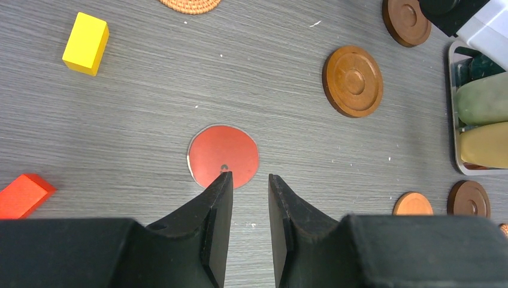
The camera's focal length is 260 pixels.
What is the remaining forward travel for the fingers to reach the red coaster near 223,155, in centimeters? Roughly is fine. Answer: About 11 centimeters along the axis.
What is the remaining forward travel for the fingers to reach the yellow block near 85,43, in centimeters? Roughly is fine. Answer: About 15 centimeters along the axis.
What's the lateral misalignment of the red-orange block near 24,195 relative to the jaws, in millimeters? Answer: Close to 193 millimeters left.
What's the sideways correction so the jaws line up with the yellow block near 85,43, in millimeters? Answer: Best guess: 156 millimeters left.
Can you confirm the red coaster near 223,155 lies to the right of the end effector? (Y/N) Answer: N
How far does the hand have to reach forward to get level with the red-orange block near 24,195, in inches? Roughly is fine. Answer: Around 1 inch to go.
